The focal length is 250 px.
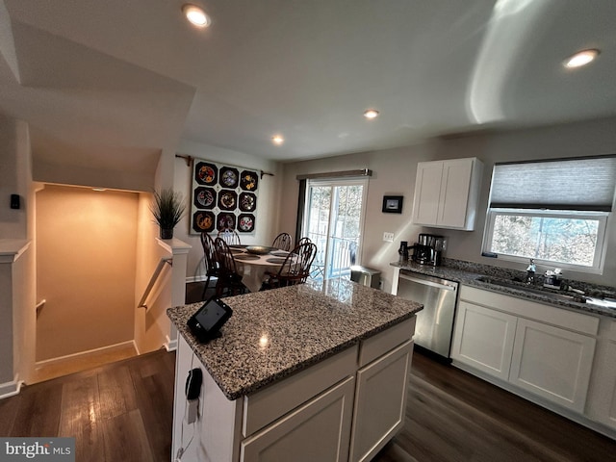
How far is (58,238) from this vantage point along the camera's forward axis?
333cm

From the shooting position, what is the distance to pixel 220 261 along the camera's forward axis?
2965mm

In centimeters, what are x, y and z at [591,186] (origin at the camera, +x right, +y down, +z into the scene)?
(247, -39, 221)

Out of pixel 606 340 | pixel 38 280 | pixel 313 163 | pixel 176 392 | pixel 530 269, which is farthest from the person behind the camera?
pixel 313 163

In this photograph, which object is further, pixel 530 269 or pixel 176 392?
pixel 530 269

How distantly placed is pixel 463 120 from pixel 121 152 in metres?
3.53

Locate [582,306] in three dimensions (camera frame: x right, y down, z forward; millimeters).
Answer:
(1966, 541, 1812)

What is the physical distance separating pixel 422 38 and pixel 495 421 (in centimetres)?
262

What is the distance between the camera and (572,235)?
92.0 inches

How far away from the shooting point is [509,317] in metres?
2.15

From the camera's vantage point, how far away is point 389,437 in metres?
1.46

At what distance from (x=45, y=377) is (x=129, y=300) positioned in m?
1.19

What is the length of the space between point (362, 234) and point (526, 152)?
2.14 m

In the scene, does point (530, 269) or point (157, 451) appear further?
point (530, 269)

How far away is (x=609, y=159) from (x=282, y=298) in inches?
116

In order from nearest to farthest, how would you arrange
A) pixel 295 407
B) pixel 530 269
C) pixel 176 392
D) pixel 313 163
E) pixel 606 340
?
pixel 295 407
pixel 176 392
pixel 606 340
pixel 530 269
pixel 313 163

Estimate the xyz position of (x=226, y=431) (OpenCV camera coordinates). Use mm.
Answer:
(-260, 642, 811)

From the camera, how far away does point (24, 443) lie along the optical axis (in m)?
1.37

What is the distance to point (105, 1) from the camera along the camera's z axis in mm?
1262

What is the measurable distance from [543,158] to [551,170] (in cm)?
15

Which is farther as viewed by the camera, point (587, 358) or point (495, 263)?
point (495, 263)

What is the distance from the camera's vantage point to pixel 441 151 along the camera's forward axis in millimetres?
3121

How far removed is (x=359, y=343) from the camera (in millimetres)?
1155
